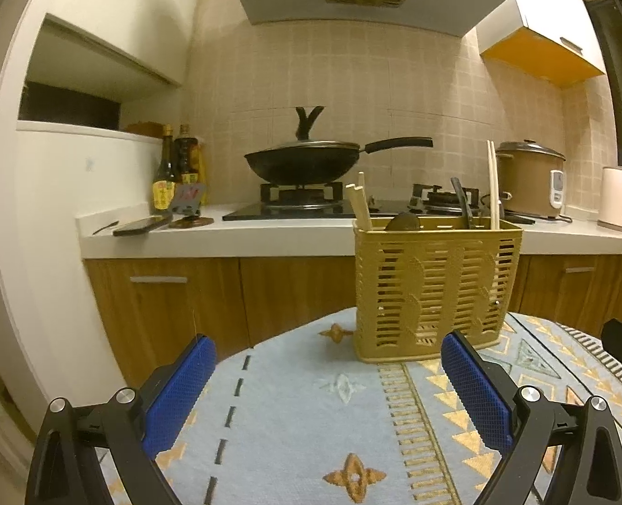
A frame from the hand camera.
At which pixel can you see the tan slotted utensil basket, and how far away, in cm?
(437,289), 25.5 cm

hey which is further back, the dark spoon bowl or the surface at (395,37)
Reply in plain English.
Probably the surface at (395,37).

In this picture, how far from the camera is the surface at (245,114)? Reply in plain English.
The camera is 96.0 cm from the surface at (245,114).

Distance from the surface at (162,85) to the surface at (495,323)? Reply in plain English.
It's about 121.7 cm.

